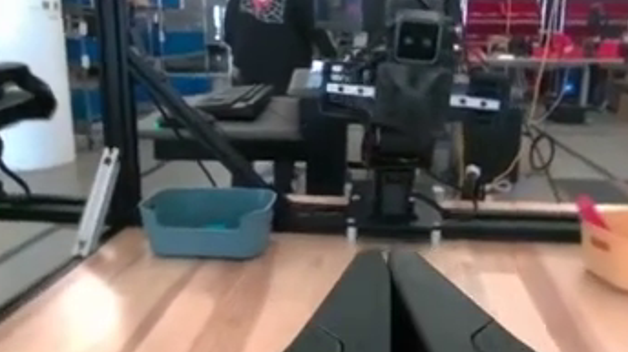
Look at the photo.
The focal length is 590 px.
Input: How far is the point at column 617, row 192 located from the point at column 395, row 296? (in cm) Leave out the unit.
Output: 456.7
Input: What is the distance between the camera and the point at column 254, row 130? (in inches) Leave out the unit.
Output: 46.2
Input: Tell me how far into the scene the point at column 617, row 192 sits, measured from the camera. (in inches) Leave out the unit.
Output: 162.3
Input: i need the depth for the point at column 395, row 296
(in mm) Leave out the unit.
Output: 85
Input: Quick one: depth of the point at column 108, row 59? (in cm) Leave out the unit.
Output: 74.0
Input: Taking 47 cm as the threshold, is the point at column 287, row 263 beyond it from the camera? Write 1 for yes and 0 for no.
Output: 1
